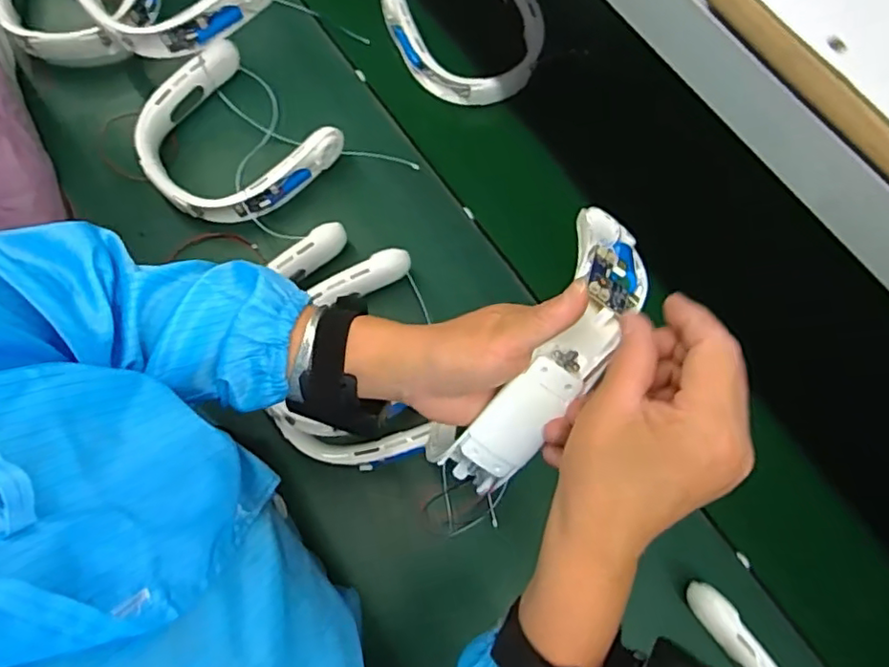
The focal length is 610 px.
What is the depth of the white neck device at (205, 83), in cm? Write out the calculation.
Opposite edges: (158, 87), (292, 198)
True span ≈ 22.7 cm
Apparent span = √((292 − 158)² + (198 − 87)²) = 174 px
Distance = focal length × true span / apparent span = 610 × 22.7 / 174 = 79.6 cm
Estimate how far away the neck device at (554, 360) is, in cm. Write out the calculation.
Opposite edges: (627, 230), (458, 480)
True span ≈ 19.2 cm
Apparent span = √((627 − 458)² + (480 − 230)²) = 302 px
Distance = focal length × true span / apparent span = 610 × 19.2 / 302 = 38.8 cm
